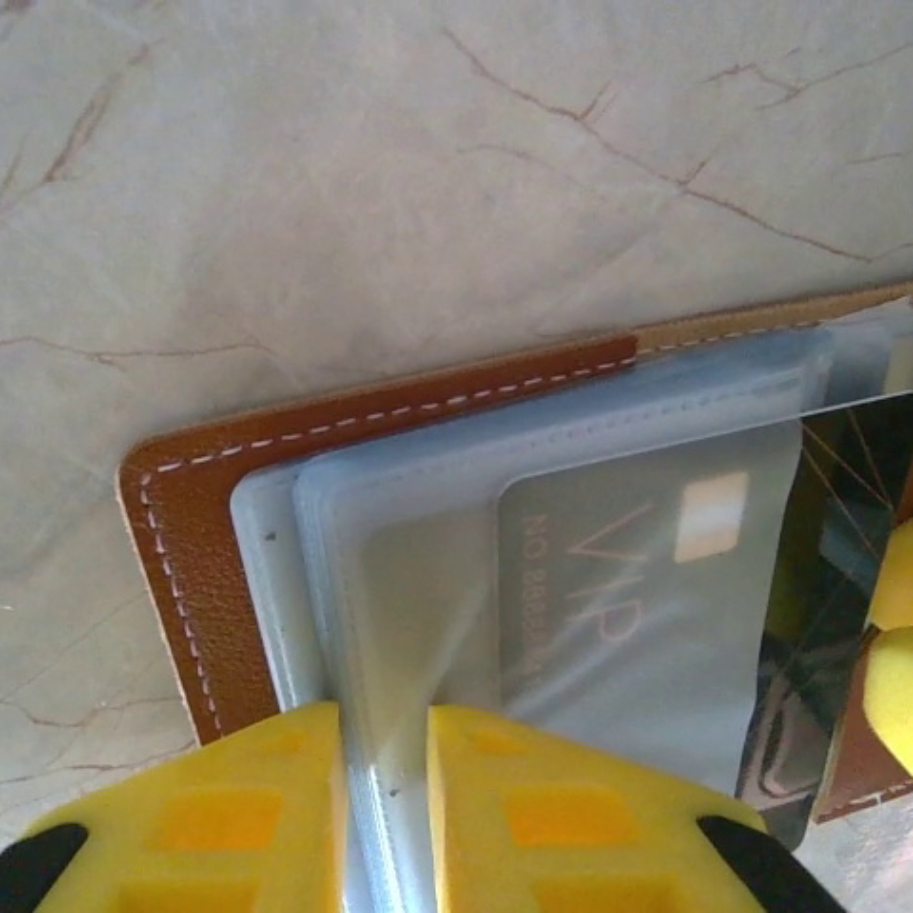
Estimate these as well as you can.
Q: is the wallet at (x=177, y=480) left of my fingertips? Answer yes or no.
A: yes
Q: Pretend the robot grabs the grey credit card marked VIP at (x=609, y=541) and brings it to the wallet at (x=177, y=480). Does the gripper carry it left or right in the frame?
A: left
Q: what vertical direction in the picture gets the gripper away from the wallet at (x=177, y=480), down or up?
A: down
